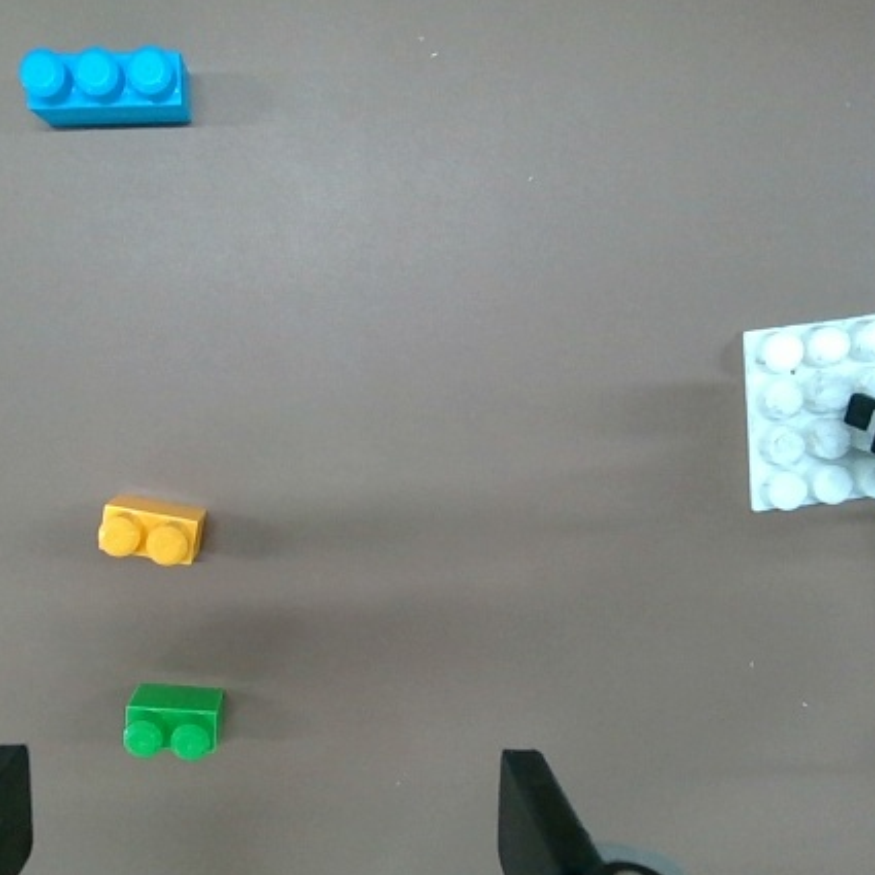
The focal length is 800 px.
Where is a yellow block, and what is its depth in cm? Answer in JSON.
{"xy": [153, 532], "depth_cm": 51.5}
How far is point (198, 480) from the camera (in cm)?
56.1
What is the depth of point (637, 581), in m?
0.574
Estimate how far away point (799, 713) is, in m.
0.591
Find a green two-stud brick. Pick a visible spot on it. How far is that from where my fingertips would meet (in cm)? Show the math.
Where the fingertips would meet: pixel (269, 767), depth ~ 16.4 cm
Green two-stud brick: pixel (176, 719), depth ~ 54.6 cm
Ahead = object depth - fingertip depth = 54.6 - 16.4 = 38.2 cm
Right of the fingertips ~ -8.8 cm
Down from the fingertips ~ 11.1 cm
Distance = sqrt(ahead**2 + right**2 + down**2) = sqrt(38.2**2 + (-8.8)**2 + 11.1**2) = 40.7 cm
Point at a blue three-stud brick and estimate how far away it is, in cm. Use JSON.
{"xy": [106, 83], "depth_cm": 47.2}
